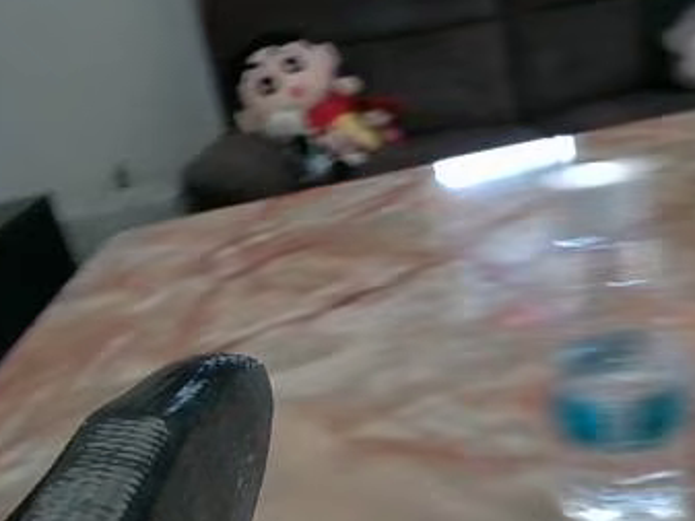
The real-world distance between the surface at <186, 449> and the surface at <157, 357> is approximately 19.2 inches.
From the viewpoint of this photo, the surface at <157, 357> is 21.7 inches away.
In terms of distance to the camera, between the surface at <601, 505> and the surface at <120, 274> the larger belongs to the surface at <120, 274>.
